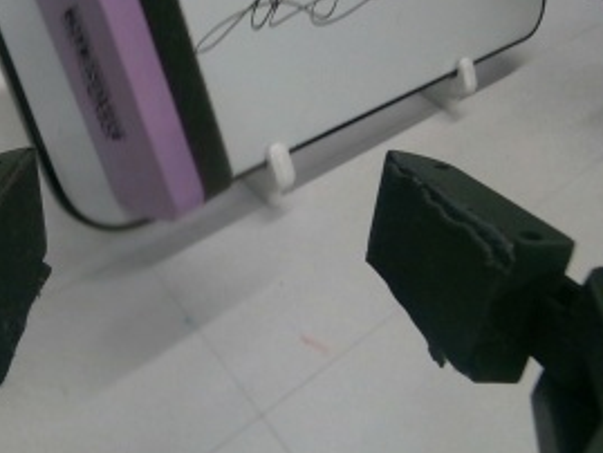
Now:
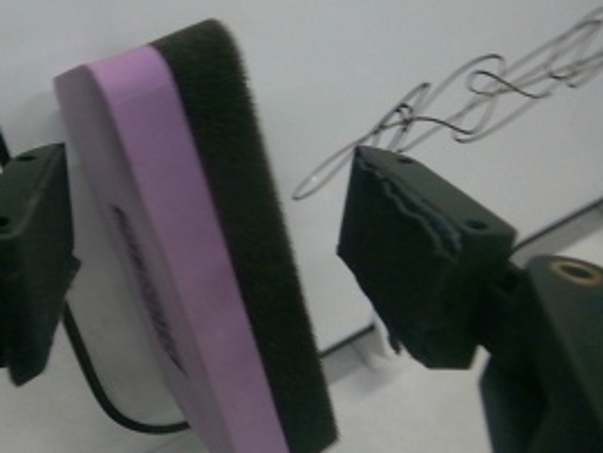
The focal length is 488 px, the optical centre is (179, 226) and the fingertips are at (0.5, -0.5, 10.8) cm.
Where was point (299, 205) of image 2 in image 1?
[205, 57]
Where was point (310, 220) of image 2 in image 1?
[217, 75]
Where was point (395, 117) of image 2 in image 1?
out of view
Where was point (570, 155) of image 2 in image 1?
[399, 46]
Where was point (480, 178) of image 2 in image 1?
[333, 57]
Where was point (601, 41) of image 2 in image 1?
out of view
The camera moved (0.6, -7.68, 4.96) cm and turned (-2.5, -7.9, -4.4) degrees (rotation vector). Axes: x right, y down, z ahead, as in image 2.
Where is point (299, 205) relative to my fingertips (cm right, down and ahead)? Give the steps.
Match in image 1: (205, 57)
Lens distortion: small
Corrected for the turn = (205, 57) rotated by (2.5, 7.9, 4.4) degrees = (289, 34)
Disparity in y = 34 - 205 = -171 px
Pixels from centre = 34 - 226 = -192 px
Depth = (focal length * move down - pixels from centre * move ahead) / disparity = (488 * (-7.68) - (-192) * 4.96) / (-171) = (-3747.84 - (-952.32)) / (-171) = -2795.52 / (-171) = 16.3 cm
Right of the camera = (x - centre x) * depth / focal length = (299 - 179) * 16.3 / 488 = 4.0 cm
Down from the camera = (y - centre y) * depth / focal length = (205 - 226) * 16.3 / 488 = -0.7 cm
Offset = (right, down, depth) - fingertips = (4.0, -0.7, 16.3) - (0.5, -0.5, 10.8) = (3.5, -0.2, 5.5) cm
Between the fingers? no
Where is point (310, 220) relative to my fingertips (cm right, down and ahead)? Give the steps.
Match in image 1: (217, 75)
Lens distortion: small
Corrected for the turn = (217, 75) rotated by (2.5, 7.9, 4.4) degrees = (300, 54)
Disparity in y = 54 - 220 = -166 px
Pixels from centre = 54 - 226 = -172 px
Depth = (focal length * move down - pixels from centre * move ahead) / disparity = (488 * (-7.68) - (-172) * 4.96) / (-166) = (-3747.84 - (-853.12)) / (-166) = -2894.72 / (-166) = 17.4 cm
Right of the camera = (x - centre x) * depth / focal length = (310 - 179) * 17.4 / 488 = 4.7 cm
Down from the camera = (y - centre y) * depth / focal length = (220 - 226) * 17.4 / 488 = -0.2 cm
Offset = (right, down, depth) - fingertips = (4.7, -0.2, 17.4) - (0.5, -0.5, 10.8) = (4.2, 0.3, 6.6) cm
Between the fingers? no
